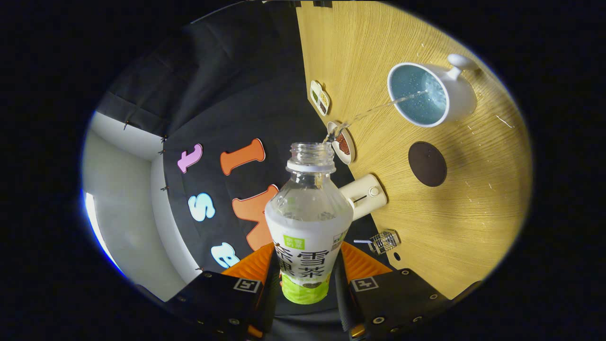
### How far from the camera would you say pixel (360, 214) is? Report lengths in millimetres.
I'd estimate 420 millimeters.

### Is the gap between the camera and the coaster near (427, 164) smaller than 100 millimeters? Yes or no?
no

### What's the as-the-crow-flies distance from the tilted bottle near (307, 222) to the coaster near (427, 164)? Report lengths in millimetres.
271 millimeters

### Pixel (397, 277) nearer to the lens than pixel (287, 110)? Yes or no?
yes

